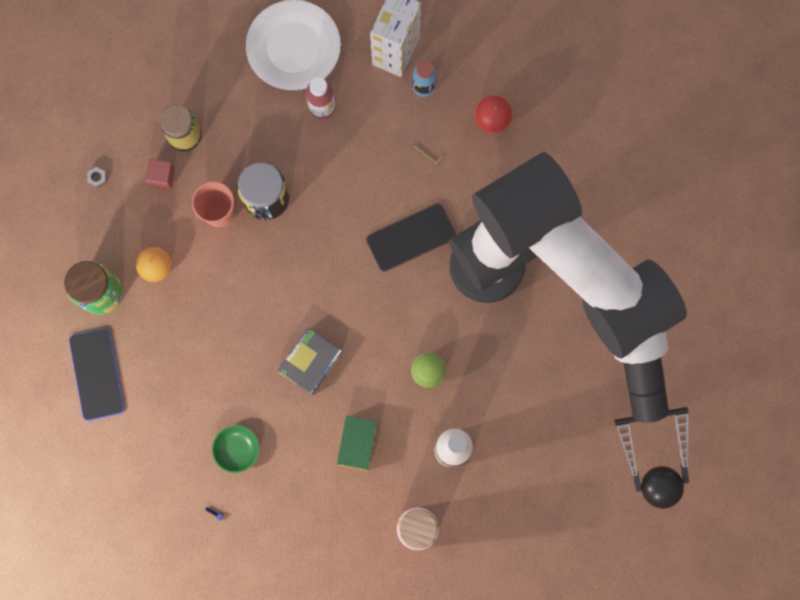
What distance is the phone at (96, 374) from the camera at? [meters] Approximately 2.24m
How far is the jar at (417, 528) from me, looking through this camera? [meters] Approximately 2.08m
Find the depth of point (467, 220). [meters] Approximately 2.29m
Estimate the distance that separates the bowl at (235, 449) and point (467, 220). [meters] Approximately 0.59m
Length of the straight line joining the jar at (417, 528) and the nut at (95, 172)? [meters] Approximately 0.89m
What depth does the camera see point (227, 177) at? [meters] Approximately 2.31m
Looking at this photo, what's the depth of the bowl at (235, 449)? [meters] Approximately 2.22m
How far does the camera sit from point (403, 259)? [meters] Approximately 2.27m
